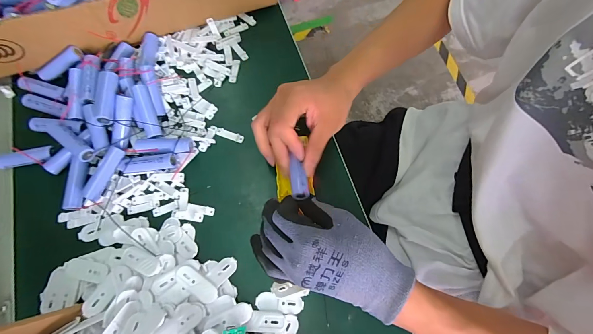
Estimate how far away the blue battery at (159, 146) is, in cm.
35.4
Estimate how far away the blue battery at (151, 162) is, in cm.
34.4
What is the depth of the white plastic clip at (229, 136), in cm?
37.3
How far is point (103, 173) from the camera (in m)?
0.34
